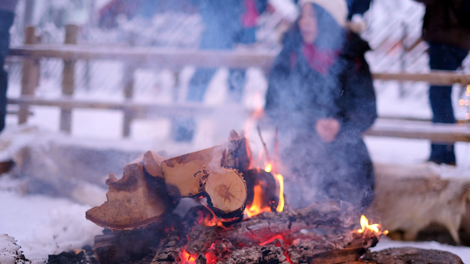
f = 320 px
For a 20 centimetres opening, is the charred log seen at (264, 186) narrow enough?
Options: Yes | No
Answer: Yes
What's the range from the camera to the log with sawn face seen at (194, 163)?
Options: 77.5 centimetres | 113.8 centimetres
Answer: 77.5 centimetres
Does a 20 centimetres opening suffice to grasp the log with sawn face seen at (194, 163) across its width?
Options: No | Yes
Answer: Yes
